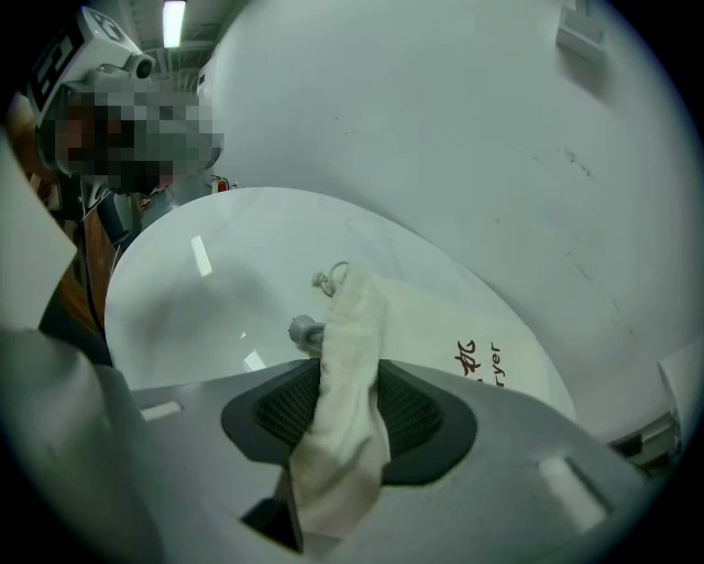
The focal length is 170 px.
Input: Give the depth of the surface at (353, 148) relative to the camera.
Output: Approximately 0.389 m
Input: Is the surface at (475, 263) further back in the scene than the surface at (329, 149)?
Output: No
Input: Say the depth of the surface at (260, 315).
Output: Approximately 0.168 m
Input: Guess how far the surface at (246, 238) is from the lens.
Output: Approximately 0.251 m
